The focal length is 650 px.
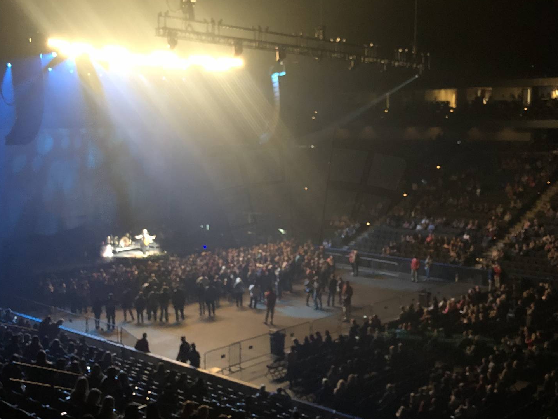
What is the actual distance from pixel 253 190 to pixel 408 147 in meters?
8.42

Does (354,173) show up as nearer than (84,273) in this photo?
No

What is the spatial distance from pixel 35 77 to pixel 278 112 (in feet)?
34.9

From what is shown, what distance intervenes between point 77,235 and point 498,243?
17.7 meters

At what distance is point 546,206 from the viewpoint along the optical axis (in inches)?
1020

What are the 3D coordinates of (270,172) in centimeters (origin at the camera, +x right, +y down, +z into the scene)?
(-42, -198, 3461)

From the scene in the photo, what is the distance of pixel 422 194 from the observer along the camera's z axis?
31.1 m

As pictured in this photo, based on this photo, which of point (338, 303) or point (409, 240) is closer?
point (338, 303)

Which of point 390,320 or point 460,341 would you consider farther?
point 390,320

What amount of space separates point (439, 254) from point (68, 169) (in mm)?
16161

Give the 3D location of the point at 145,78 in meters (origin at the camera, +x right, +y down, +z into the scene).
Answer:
(-5.80, -5.67, 28.39)

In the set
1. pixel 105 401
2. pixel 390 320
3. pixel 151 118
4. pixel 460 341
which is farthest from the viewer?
pixel 151 118

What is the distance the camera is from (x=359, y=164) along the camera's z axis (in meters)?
34.0

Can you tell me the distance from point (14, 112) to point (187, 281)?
30.0 ft

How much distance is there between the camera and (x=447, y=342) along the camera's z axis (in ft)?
49.2

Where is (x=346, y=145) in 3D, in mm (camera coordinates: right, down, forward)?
(3617, -3431, 34533)

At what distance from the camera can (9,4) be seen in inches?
683

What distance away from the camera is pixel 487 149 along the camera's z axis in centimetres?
3225

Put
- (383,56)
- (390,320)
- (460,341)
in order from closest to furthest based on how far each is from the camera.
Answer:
(460,341)
(390,320)
(383,56)

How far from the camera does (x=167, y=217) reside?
3226 cm

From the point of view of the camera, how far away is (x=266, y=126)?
31.3m

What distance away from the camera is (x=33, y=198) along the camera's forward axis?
27.0m

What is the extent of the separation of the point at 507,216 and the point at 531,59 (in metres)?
8.67
